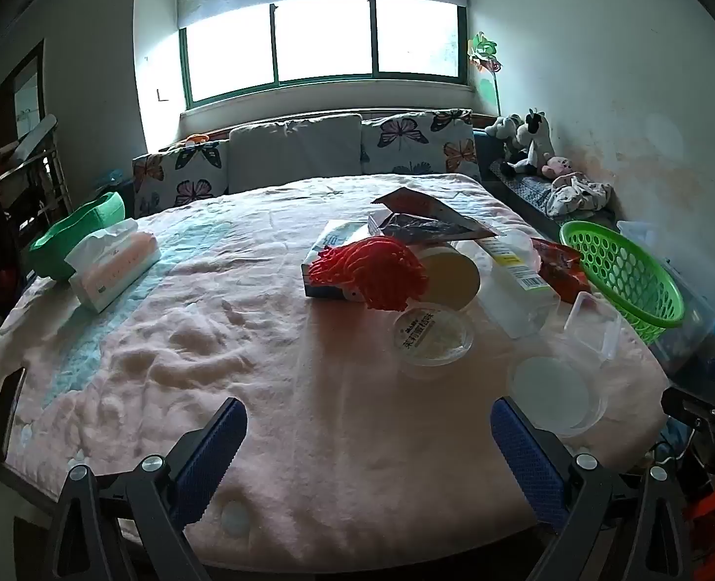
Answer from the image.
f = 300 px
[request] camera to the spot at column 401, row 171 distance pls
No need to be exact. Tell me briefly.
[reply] 1.24 m or so.
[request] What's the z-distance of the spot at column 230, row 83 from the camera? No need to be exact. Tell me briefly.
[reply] Maybe 1.68 m.
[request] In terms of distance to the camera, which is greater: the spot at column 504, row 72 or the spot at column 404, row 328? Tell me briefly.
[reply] Probably the spot at column 504, row 72.
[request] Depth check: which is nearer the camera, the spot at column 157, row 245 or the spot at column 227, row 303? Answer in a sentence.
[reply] Pretty sure it's the spot at column 227, row 303.
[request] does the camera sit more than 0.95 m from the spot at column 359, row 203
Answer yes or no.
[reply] No
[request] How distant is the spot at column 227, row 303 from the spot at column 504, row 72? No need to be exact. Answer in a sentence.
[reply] I'd say 1.95 m.
